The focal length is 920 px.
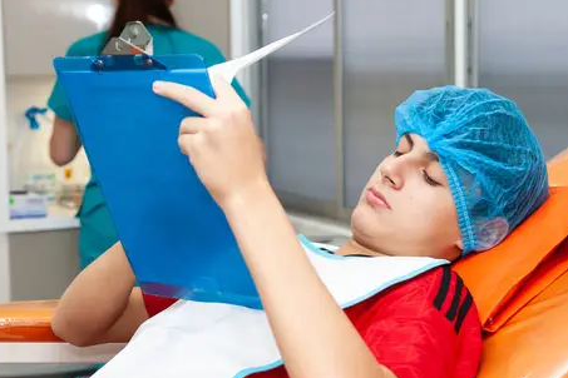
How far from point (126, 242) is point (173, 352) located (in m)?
0.21

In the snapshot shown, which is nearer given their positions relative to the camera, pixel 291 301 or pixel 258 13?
pixel 291 301

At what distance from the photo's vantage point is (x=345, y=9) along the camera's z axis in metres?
3.08

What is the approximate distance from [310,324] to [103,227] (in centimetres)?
195

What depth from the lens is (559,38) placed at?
2281 mm

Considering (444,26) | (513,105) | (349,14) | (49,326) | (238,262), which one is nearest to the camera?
(238,262)

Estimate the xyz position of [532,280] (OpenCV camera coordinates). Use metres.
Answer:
(0.38, 0.14, 1.41)

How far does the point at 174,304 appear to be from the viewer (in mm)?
1430

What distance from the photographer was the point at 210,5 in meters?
3.45

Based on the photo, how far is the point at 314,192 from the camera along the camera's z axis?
335 cm

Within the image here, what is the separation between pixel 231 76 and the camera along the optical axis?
1012 millimetres

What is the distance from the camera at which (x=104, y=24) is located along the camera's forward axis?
3242mm

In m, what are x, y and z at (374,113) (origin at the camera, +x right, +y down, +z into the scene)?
(0.29, -0.25, 2.99)

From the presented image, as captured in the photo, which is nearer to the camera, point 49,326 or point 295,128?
point 49,326

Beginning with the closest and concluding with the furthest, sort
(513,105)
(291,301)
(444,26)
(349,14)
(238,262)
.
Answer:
(291,301), (238,262), (513,105), (444,26), (349,14)

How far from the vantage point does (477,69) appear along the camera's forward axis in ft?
8.43

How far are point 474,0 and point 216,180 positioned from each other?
1.71 meters

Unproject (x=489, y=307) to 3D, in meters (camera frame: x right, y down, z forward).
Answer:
(0.30, 0.17, 1.34)

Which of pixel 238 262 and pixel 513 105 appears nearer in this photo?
pixel 238 262

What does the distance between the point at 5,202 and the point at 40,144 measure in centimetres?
43

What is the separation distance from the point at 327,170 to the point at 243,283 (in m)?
2.09

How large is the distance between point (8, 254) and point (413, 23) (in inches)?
61.5

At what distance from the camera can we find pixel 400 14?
2.83 metres
